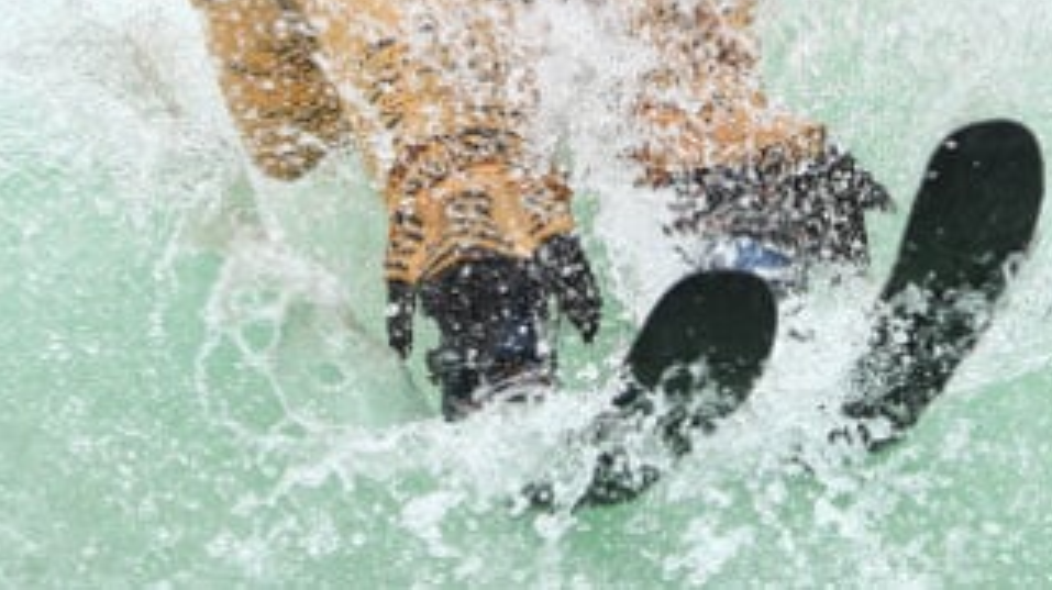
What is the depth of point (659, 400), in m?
7.531
